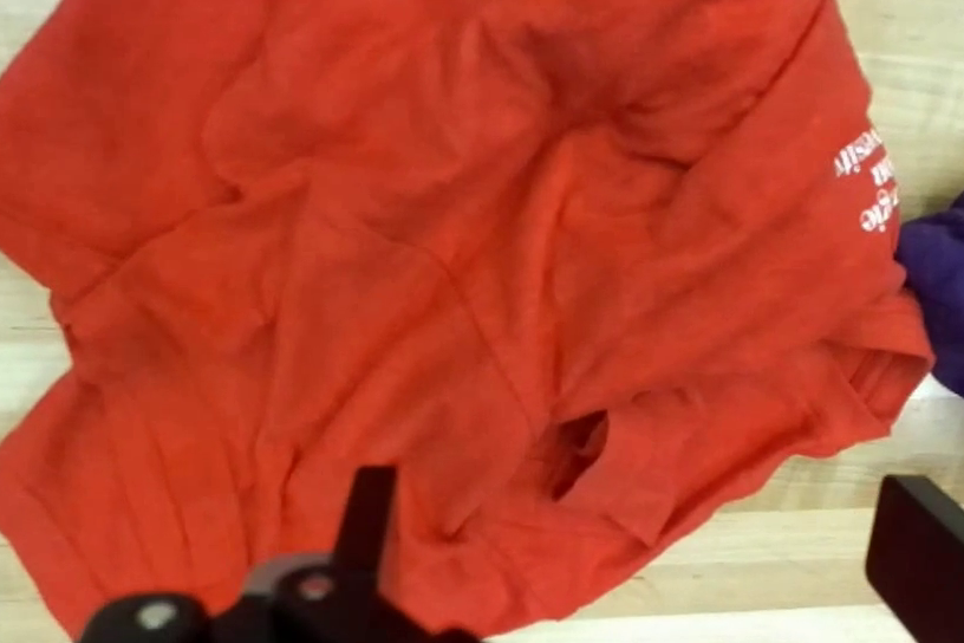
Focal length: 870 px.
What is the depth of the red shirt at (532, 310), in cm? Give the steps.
Real span ≈ 30.0 cm
Opposite edges: (52, 312), (917, 309)
Apparent span = √((917 − 52)² + (312 − 309)²) = 865 px
Depth = focal length × real span ÷ apparent span = 870 × 30.0 ÷ 865 = 30.2 cm
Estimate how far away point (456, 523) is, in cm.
30.9
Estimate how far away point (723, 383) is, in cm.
32.6
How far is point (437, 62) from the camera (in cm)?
25.5
